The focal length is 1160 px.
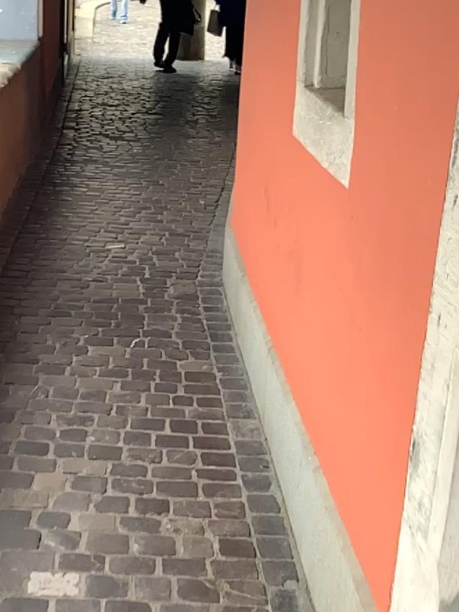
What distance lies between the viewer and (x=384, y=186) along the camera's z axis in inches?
83.6

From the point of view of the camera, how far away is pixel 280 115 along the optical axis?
11.6 feet

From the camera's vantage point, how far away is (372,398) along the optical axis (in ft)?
7.15

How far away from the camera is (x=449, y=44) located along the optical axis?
178cm

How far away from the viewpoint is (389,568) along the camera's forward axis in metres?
2.08

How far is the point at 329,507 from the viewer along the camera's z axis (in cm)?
232

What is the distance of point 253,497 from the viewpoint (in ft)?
9.41

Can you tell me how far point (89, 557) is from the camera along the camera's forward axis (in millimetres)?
2550

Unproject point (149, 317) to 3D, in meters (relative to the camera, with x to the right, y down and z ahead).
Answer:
(-0.29, 0.04, 4.18)

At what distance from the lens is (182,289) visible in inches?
178
